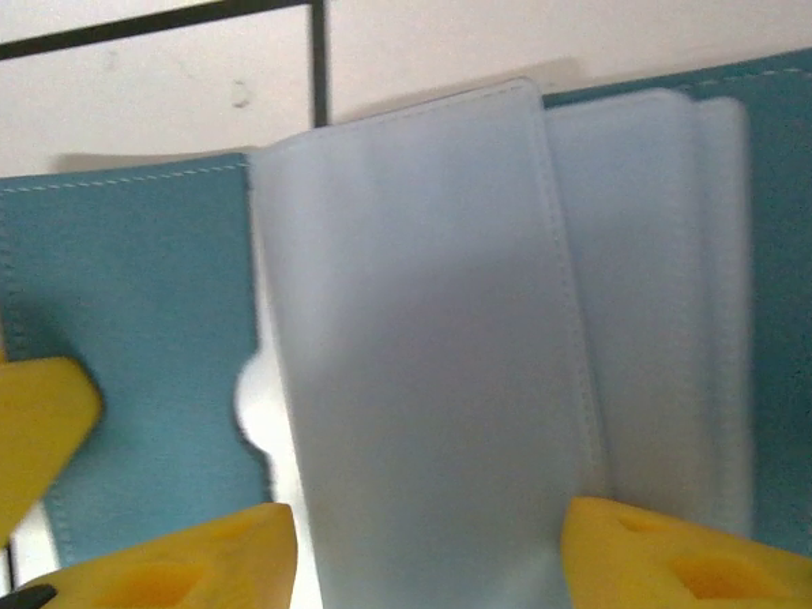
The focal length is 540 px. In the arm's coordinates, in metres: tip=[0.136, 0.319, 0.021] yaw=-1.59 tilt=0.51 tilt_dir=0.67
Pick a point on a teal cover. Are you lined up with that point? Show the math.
Teal cover: at (792, 94)
Going straight down, the gripper lands at: (441, 515)
Gap right in the image ≈ 0.056 m
Gap up in the image ≈ 0.070 m
Image right, in the arm's axes = (cos(yaw), sin(yaw)) = (cos(-1.59), sin(-1.59)) = (-0.019, -1.000)
Image up, in the arm's axes = (-sin(yaw), cos(yaw)) = (1.000, -0.019)
Move = gap right × image right + gap up × image up = 0.056 × (-0.019, -1.000) + 0.070 × (1.000, -0.019) = (0.069, -0.057) m
Target = tip + move = (0.136, 0.319) + (0.069, -0.057) = (0.205, 0.262) m
Distance to move = √(0.069² + (-0.057)²) = 0.089 m
Lined up (within 0.02 m)? 0.089 ≥ 0.02, so no
